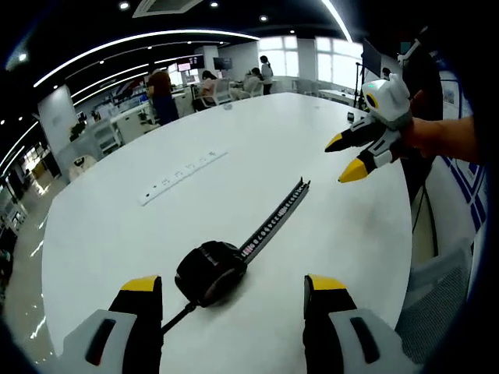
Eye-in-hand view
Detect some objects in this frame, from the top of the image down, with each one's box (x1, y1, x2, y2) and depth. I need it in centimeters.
black monitor: [176, 55, 205, 69], 252.4 cm
black monitor: [214, 58, 232, 70], 292.9 cm
white office chair: [200, 79, 232, 108], 263.7 cm
white office chair: [249, 82, 264, 97], 309.0 cm
white ruler: [139, 151, 228, 206], 40.8 cm
black tape measure: [162, 178, 310, 333], 15.5 cm
small black object: [175, 241, 247, 307], 15.5 cm

